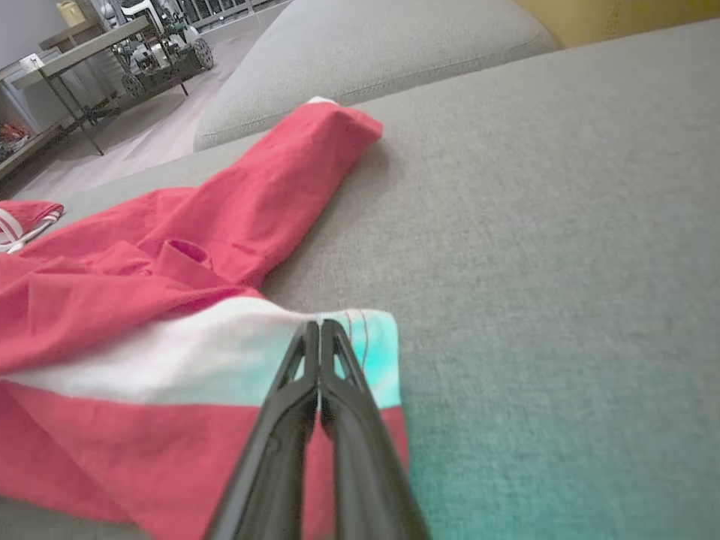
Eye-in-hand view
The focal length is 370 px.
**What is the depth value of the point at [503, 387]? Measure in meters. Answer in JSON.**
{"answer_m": 0.134}

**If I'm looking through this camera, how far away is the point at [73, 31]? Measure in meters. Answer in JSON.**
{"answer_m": 2.378}

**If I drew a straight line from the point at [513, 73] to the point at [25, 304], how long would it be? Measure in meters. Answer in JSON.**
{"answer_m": 0.358}

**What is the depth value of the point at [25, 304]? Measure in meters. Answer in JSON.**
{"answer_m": 0.134}

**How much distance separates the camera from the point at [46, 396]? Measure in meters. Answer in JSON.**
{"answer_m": 0.116}

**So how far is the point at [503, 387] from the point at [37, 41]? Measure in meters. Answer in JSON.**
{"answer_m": 3.762}

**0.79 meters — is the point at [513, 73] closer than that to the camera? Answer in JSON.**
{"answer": true}

